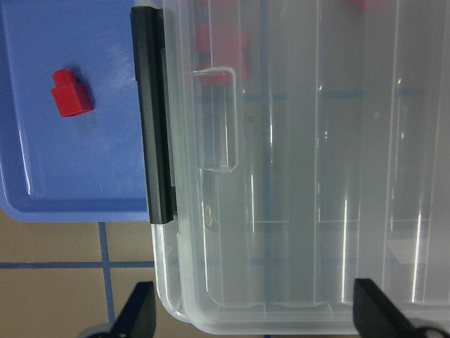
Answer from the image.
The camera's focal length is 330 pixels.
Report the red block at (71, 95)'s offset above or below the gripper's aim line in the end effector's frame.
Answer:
12.2 cm up
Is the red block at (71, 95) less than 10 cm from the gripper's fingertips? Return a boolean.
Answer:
false
